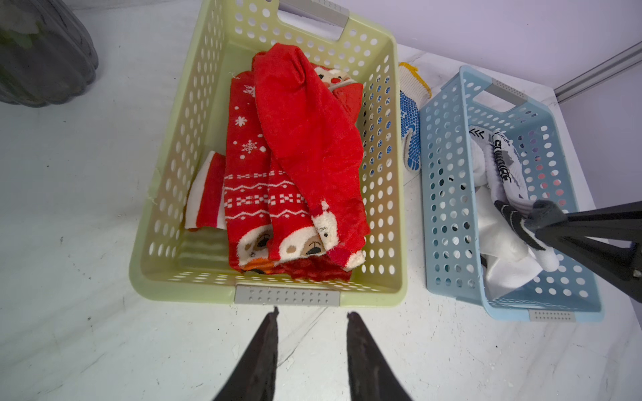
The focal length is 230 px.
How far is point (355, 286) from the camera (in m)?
0.212
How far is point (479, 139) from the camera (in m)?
0.389
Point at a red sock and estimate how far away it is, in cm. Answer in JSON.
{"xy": [311, 132], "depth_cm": 22.1}
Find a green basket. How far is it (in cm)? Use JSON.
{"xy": [181, 263], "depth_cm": 21.5}
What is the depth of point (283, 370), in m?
0.225
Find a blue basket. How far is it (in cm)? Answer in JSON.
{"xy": [560, 297], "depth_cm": 31.7}
